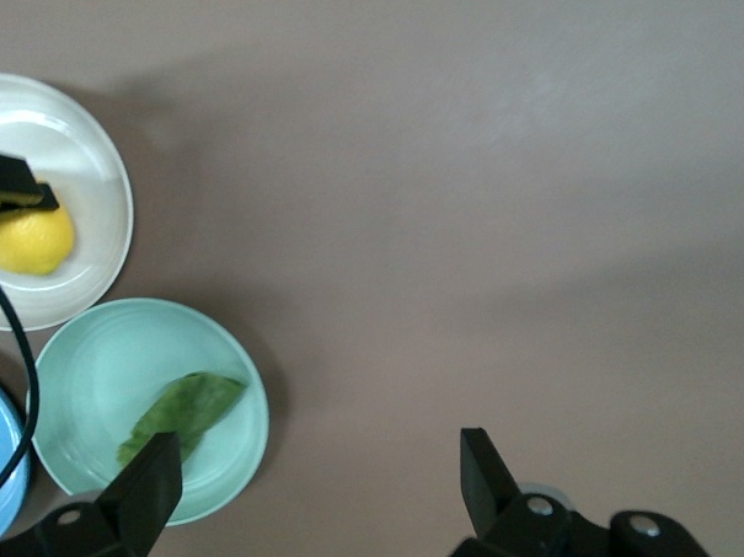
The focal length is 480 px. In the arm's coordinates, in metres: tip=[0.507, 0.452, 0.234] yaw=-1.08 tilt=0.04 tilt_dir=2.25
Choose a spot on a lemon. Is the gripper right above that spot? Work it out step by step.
Lemon: at (26, 242)
Spot straight below the gripper: (349, 300)
Gap right in the image ≈ -0.233 m
Gap up in the image ≈ 0.056 m
Image right, in the arm's axes = (cos(yaw), sin(yaw)) = (cos(-1.08), sin(-1.08)) = (0.471, -0.882)
Image up, in the arm's axes = (-sin(yaw), cos(yaw)) = (0.882, 0.471)
Move = gap right × image right + gap up × image up = -0.233 × (0.471, -0.882) + 0.056 × (0.882, 0.471) = (-0.060, 0.232) m
New position = tip + move = (0.507, 0.452) + (-0.060, 0.232) = (0.447, 0.684) m
Length of the move = √((-0.060)² + 0.232²) = 0.240 m
Lined up (within 0.02 m)? 0.240 ≥ 0.02, so no
